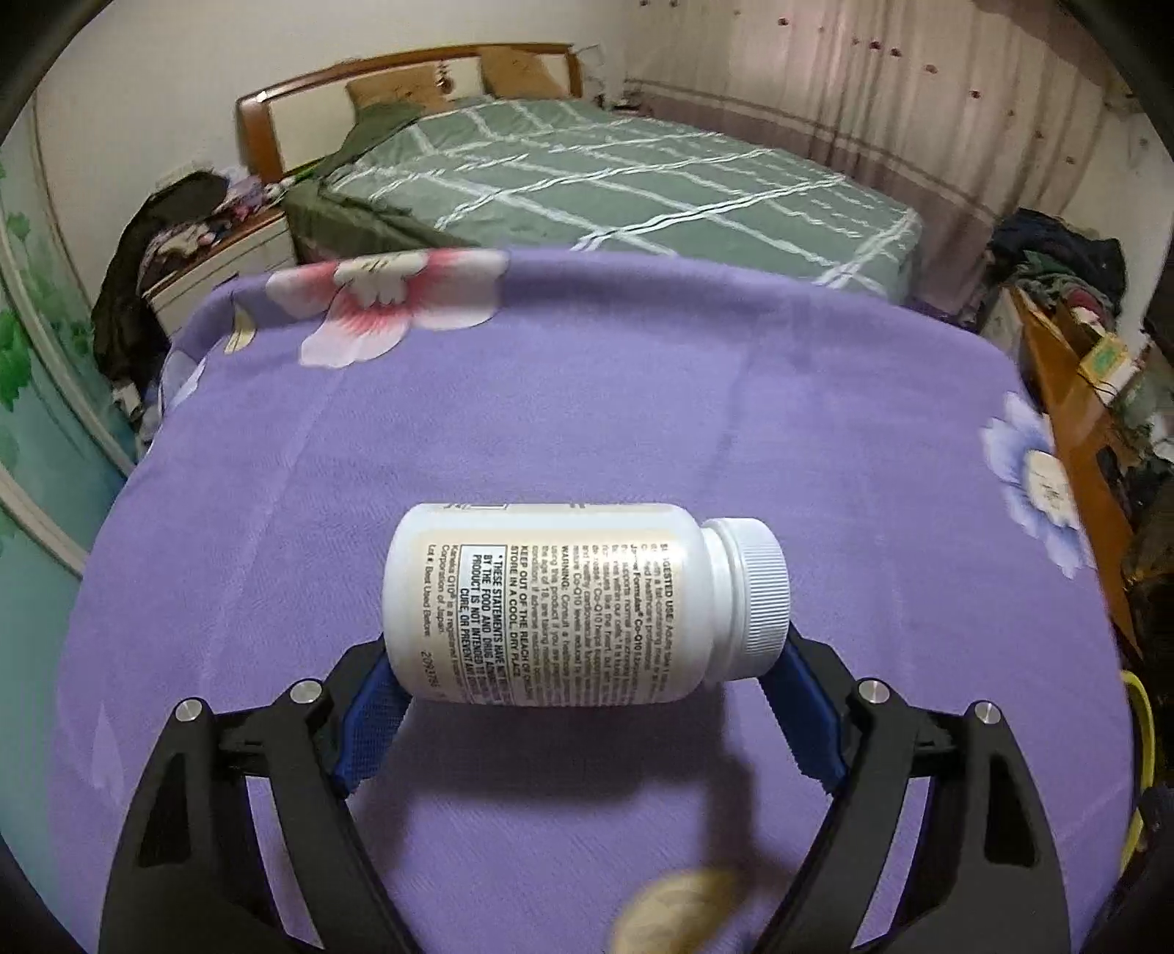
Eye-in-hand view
[request] Camera-frame coordinates of the white pill bottle (x right, y down, z forward), in mm?
[reply] (-1, 21, 79)
